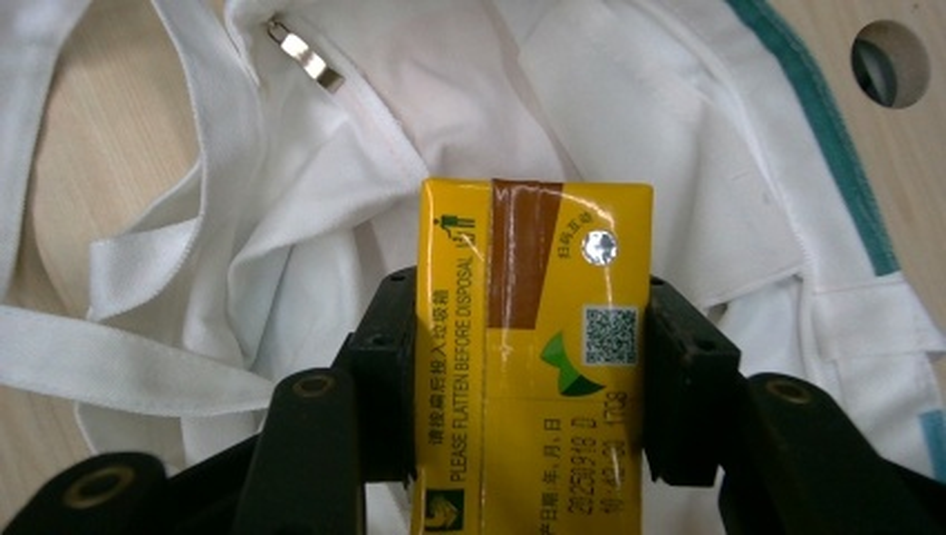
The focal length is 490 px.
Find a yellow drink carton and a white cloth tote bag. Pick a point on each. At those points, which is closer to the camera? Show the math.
Yellow drink carton: at (534, 261), depth: about 6.9 cm
White cloth tote bag: at (576, 90), depth: about 19.5 cm
Comparison: 6.9 < 19.5
Closer: yellow drink carton
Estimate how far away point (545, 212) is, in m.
0.069
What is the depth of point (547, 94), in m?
0.204
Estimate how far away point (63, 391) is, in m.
0.144
